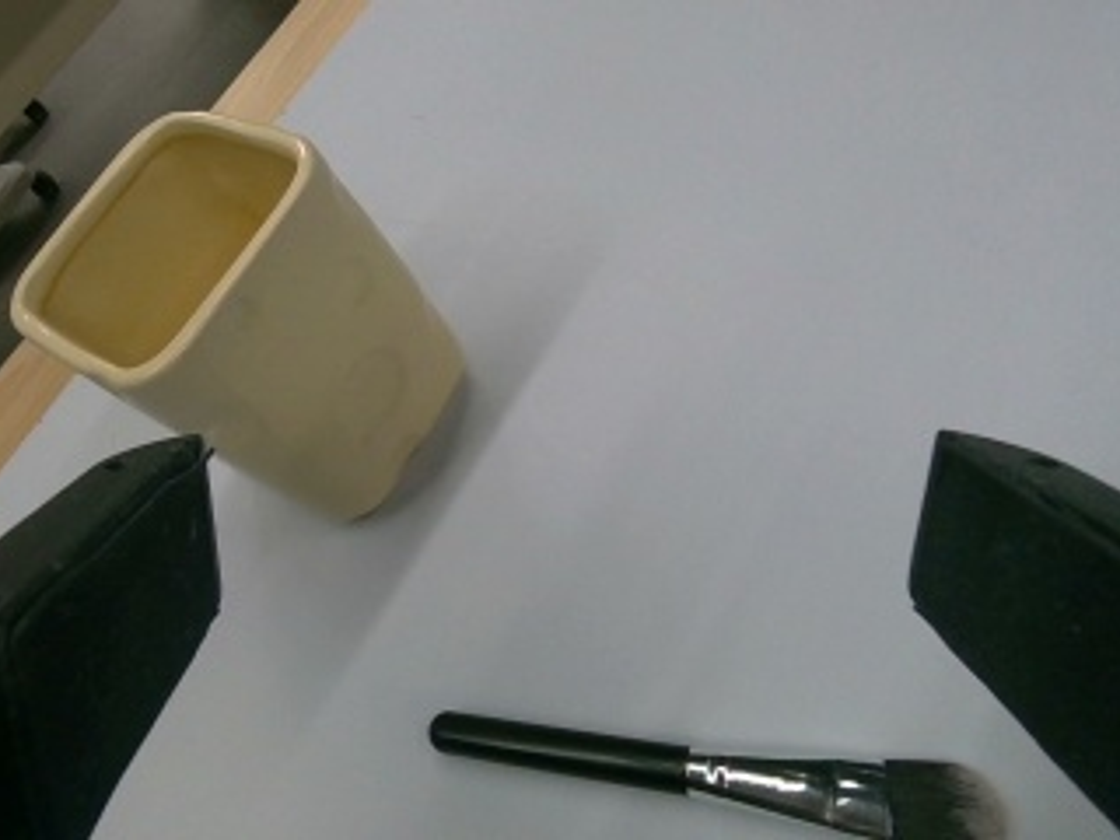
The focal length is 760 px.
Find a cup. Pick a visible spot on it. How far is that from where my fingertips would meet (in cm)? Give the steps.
Where the fingertips would meet: at (545, 470), depth ≈ 11.4 cm
Cup: at (218, 292), depth ≈ 18.1 cm
Ahead = object depth - fingertip depth = 18.1 - 11.4 = 6.7 cm
Right of the fingertips ≈ -7.2 cm
Down from the fingertips ≈ -3.8 cm
Straight-line distance = √(ahead² + right² + down²) = √(6.7² + (-7.2)² + (-3.8)²) = 10.5 cm
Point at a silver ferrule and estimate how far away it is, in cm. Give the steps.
Pixel: (817, 792)
Edge pixels: (689, 783), (887, 801)
Apparent span = √((887 - 689)² + (801 - 783)²) = 199 px
True span ≈ 4.4 cm
Depth = focal length · true span / apparent span = 760 · 4.4 / 199 = 16.8 cm
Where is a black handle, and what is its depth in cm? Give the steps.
Pixel: (631, 761)
Edge pixels: (431, 728), (683, 770)
Apparent span = √((683 - 431)² + (770 - 728)²) = 255 px
True span ≈ 7.0 cm
Depth = focal length · true span / apparent span = 760 · 7.0 / 255 = 20.9 cm
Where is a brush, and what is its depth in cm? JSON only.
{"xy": [897, 799], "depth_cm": 17.3}
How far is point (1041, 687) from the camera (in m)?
0.07
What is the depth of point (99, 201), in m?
0.23
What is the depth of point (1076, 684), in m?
0.07
